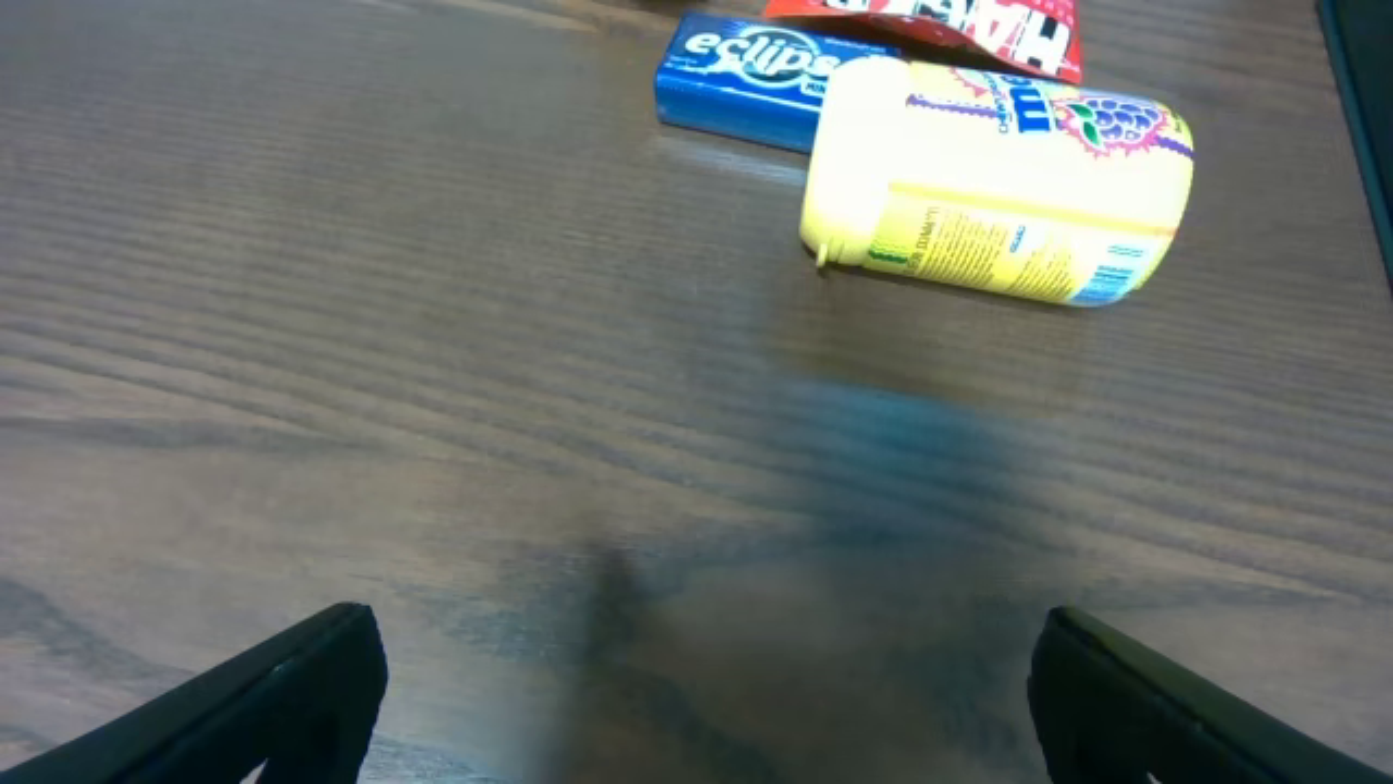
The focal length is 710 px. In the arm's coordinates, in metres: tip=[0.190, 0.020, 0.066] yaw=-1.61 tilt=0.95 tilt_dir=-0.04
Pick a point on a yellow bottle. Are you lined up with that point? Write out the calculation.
Yellow bottle: pixel (997, 184)
Spot straight below the gripper: (692, 698)
Error right in the image: about 0.073 m
Error up in the image: about 0.114 m
Image right, in the arm's axes = (cos(yaw), sin(yaw)) = (cos(-1.61), sin(-1.61)) = (-0.039, -0.999)
Image up, in the arm's axes = (-sin(yaw), cos(yaw)) = (0.999, -0.039)
Move = error right * image right + error up * image up = 0.073 * (-0.039, -0.999) + 0.114 * (0.999, -0.039) = (0.111, -0.077) m
Goal = tip + move = (0.190, 0.020) + (0.111, -0.077) = (0.301, -0.057) m
Distance to move = sqrt(0.111^2 + (-0.077)^2) = 0.135 m
Lined up (within 0.02 m)? 0.135 >= 0.02, so no
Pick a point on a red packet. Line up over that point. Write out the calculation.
Red packet: pixel (1024, 31)
Spot straight below the gripper: (692, 698)
Error right in the image: about 0.112 m
Error up in the image: about 0.215 m
Image right, in the arm's axes = (cos(yaw), sin(yaw)) = (cos(-1.61), sin(-1.61)) = (-0.039, -0.999)
Image up, in the arm's axes = (-sin(yaw), cos(yaw)) = (0.999, -0.039)
Move = error right * image right + error up * image up = 0.112 * (-0.039, -0.999) + 0.215 * (0.999, -0.039) = (0.210, -0.120) m
Goal = tip + move = (0.190, 0.020) + (0.210, -0.120) = (0.400, -0.100) m
Distance to move = sqrt(0.210^2 + (-0.120)^2) = 0.242 m
Lined up before moving (within 0.02 m)? 0.242 >= 0.02, so no
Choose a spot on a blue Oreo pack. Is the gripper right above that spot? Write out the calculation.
Blue Oreo pack: pixel (743, 75)
Spot straight below the gripper: (692, 698)
Error right in the image: about 0.013 m
Error up in the image: about 0.186 m
Image right, in the arm's axes = (cos(yaw), sin(yaw)) = (cos(-1.61), sin(-1.61)) = (-0.039, -0.999)
Image up, in the arm's axes = (-sin(yaw), cos(yaw)) = (0.999, -0.039)
Move = error right * image right + error up * image up = 0.013 * (-0.039, -0.999) + 0.186 * (0.999, -0.039) = (0.185, -0.020) m
Goal = tip + move = (0.190, 0.020) + (0.185, -0.020) = (0.375, 0.000) m
Distance to move = sqrt(0.185^2 + (-0.020)^2) = 0.186 m
Lined up (within 0.02 m)? 0.186 >= 0.02, so no
